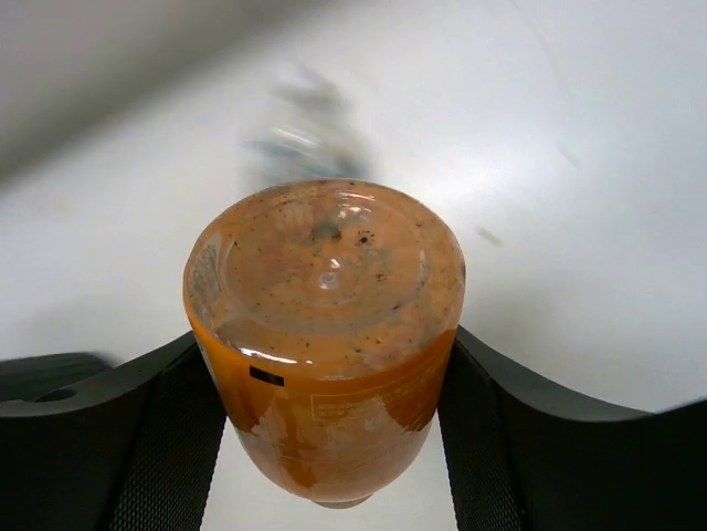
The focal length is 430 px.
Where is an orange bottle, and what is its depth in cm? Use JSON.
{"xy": [325, 284], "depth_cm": 10.0}
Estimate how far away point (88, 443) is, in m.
0.068
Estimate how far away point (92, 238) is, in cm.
51.8
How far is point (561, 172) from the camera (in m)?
0.314
